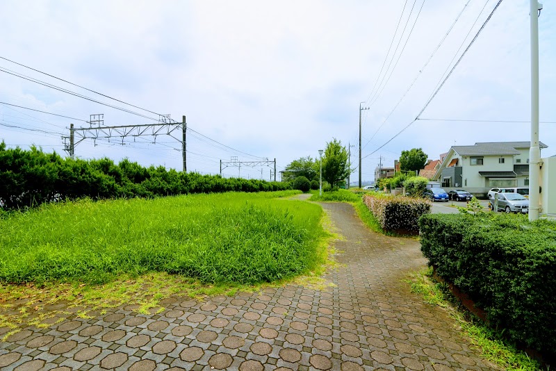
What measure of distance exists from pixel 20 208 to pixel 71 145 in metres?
12.8

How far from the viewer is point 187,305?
9.64 ft

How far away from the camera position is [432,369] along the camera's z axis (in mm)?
2156

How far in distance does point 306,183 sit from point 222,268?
41225 mm

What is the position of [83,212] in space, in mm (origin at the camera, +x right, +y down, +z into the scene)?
(-4894, 689, 6301)

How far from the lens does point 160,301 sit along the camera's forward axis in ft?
9.77

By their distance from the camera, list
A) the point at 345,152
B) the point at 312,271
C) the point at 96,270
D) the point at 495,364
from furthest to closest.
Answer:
the point at 345,152 > the point at 312,271 > the point at 96,270 > the point at 495,364

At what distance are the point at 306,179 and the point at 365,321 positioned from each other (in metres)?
42.1

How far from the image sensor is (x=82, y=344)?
2168mm

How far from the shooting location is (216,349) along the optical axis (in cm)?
220

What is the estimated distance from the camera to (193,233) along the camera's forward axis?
505 centimetres

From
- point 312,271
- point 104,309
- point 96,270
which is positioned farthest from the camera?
point 312,271

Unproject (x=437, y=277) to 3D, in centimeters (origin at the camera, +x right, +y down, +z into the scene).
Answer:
(274, 158, 432)

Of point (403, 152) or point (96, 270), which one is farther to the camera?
point (403, 152)

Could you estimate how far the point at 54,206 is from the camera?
271 inches

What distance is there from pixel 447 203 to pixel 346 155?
10269 mm

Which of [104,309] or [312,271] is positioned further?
[312,271]

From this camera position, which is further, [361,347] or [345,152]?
[345,152]

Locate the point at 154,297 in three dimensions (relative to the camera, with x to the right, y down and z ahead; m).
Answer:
(-1.50, 1.36, 3.06)

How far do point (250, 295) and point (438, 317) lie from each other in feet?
7.99

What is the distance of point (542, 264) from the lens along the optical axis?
6.97ft

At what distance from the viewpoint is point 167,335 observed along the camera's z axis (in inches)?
92.3

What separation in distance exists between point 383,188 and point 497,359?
3898 cm
